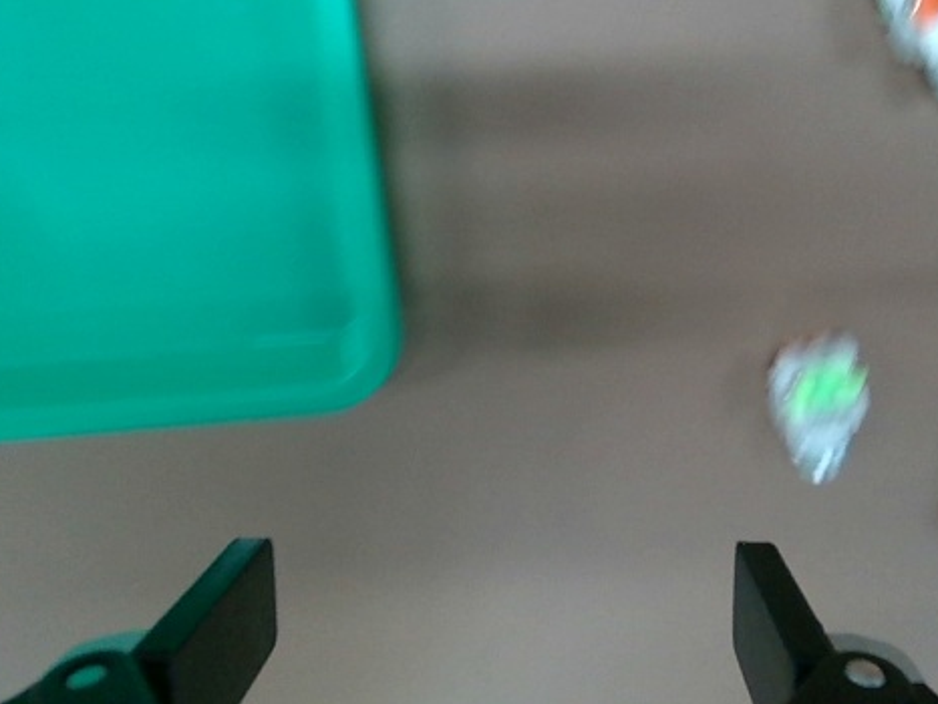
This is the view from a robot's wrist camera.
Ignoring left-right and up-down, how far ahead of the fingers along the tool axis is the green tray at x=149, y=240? I'd say 190 mm.
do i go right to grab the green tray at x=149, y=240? Nope.
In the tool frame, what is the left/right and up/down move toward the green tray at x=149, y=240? Move the gripper 172 mm left and 56 mm up.
